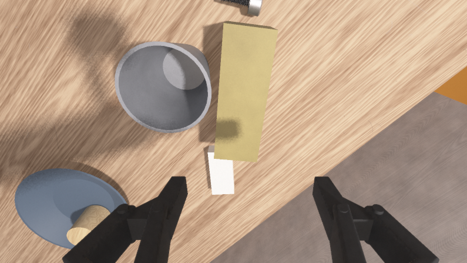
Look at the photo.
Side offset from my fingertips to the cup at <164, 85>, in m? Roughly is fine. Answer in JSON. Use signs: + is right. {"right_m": -0.10}
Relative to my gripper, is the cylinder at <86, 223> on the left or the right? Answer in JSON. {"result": "left"}
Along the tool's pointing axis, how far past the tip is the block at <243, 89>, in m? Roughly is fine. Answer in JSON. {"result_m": 0.12}
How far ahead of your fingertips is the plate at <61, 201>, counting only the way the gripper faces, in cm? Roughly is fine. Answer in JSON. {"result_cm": 16}
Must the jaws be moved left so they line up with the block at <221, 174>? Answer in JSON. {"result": true}
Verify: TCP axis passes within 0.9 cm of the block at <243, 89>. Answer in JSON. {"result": false}
